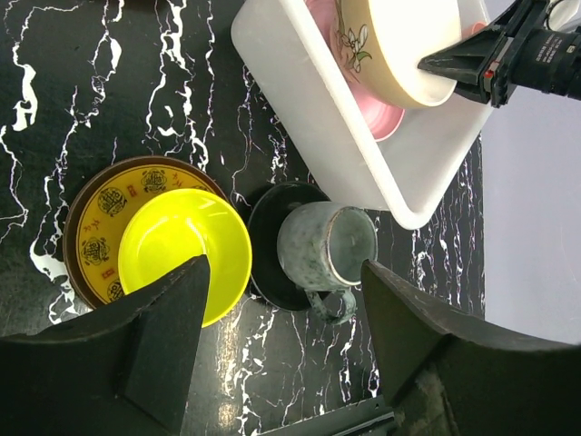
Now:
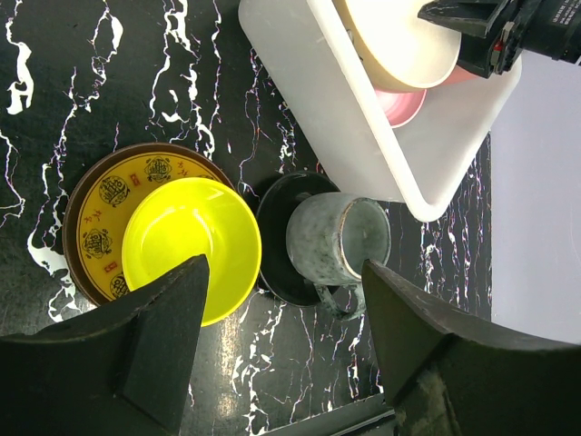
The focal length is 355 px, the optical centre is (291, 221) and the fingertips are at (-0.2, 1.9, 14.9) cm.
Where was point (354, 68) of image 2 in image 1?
[338, 84]
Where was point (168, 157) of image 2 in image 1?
[163, 169]
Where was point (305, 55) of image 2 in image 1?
[293, 72]
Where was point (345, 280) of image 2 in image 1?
[333, 285]
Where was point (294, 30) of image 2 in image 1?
[282, 49]
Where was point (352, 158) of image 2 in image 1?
[340, 169]
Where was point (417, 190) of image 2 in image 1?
[401, 199]
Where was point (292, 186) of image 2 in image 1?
[283, 196]
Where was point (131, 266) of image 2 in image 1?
[127, 272]
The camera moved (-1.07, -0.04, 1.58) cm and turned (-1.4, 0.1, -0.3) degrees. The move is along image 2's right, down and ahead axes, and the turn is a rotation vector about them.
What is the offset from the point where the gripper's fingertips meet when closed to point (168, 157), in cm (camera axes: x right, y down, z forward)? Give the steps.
Same point in image 1: (163, 169)
Lens distortion: small
With the camera's turn undone = (163, 169) rotated by (1.4, -0.1, 0.3) degrees = (162, 159)
Parallax in x = 162 − 168 = -6 px, too small to triangulate
Depth ≈ 30.1 cm
Right of the camera = (x − centre x) × depth ÷ focal length = (168 − 291) × 30.1 ÷ 355 = -10.4 cm
Down from the camera = (y − centre y) × depth ÷ focal length = (157 − 221) × 30.1 ÷ 355 = -5.4 cm
From the fingertips = (right, down, depth) − fingertips = (-10.4, -5.4, 30.1) − (-0.2, 1.9, 14.9) = (-10.2, -7.3, 15.2) cm
Between the fingers? no
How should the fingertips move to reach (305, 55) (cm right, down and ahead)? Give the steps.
Same point in image 1: (293, 72)
Lens distortion: small
With the camera's turn undone = (293, 72) rotated by (1.4, -0.1, 0.3) degrees = (293, 62)
Parallax in x = 293 − 305 = -12 px
Pixels from centre = 293 − 291 = 2 px
Depth = (focal length × move right − pixels from centre × move ahead) ÷ parallax = (355 × (-1.07) − 2 × 1.58) ÷ (-12) = (-379.85 − 3.16) ÷ (-12) = -383.01 ÷ (-12) = 31.9 cm
Right of the camera = (x − centre x) × depth ÷ focal length = (305 − 291) × 31.9 ÷ 355 = 1.3 cm
Down from the camera = (y − centre y) × depth ÷ focal length = (55 − 221) × 31.9 ÷ 355 = -14.9 cm
From the fingertips = (right, down, depth) − fingertips = (1.3, -14.9, 31.9) − (-0.2, 1.9, 14.9) = (1.5, -16.8, 17.0) cm
Between the fingers? no
